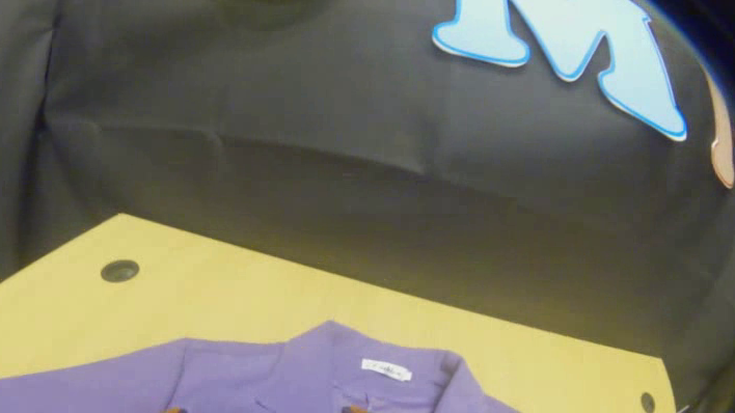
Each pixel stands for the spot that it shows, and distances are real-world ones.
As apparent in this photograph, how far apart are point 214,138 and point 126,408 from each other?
0.425 metres

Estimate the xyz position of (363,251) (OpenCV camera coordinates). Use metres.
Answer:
(-0.004, 0.070, 0.459)

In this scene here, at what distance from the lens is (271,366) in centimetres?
26.4

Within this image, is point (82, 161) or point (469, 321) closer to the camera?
point (469, 321)

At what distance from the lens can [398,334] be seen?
367 mm

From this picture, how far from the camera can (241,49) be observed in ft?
1.350

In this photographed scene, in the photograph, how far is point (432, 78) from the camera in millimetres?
378

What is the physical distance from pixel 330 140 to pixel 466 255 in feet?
0.792

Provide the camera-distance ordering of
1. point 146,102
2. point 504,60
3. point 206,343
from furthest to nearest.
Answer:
point 146,102 → point 504,60 → point 206,343

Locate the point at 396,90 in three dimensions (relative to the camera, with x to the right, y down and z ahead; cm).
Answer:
(4.3, -16.1, 39.3)

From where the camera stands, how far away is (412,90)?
388mm

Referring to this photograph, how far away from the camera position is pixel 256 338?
30.3 cm

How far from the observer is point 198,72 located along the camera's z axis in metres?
0.432

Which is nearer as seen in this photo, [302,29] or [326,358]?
[326,358]

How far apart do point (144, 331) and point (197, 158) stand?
0.322 m

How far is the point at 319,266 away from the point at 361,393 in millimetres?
249

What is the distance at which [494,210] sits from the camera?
0.400 meters

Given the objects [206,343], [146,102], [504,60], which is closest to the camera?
[206,343]

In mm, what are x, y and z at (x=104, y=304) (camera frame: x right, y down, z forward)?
(-294, 119, 276)

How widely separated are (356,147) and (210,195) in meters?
0.252

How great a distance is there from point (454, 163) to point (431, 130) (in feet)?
0.168

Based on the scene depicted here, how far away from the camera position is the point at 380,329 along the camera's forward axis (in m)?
0.370

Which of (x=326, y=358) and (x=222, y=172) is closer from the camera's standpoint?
(x=326, y=358)
